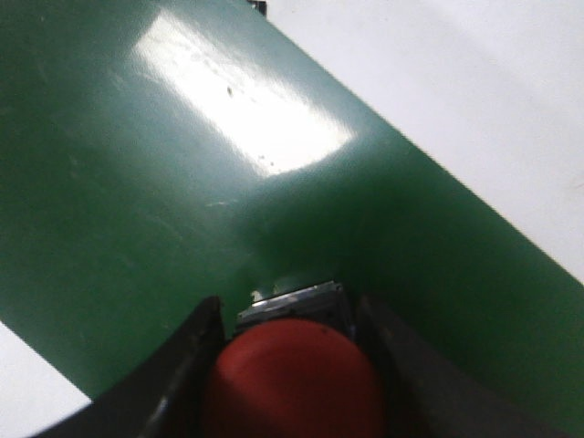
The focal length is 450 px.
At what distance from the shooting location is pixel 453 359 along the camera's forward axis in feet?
0.53

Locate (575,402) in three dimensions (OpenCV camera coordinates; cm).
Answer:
(10.0, 6.8, 15.8)

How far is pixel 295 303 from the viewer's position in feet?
0.47

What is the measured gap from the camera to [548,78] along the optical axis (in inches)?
9.03

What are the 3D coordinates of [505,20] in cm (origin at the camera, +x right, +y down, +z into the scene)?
(11.0, -9.5, 23.0)

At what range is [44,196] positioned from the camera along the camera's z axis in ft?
0.54

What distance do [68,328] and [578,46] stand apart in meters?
0.27

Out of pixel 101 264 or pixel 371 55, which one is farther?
pixel 371 55

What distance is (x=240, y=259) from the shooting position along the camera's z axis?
162 millimetres

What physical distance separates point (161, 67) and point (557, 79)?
0.20 meters

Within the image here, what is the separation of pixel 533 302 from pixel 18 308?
0.18 metres

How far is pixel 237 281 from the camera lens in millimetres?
163

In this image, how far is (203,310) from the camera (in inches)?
4.05

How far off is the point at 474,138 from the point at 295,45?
0.12m

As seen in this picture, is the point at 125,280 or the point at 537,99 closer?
the point at 125,280

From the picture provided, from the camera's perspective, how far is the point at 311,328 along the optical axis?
9.9cm

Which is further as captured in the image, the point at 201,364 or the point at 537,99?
the point at 537,99
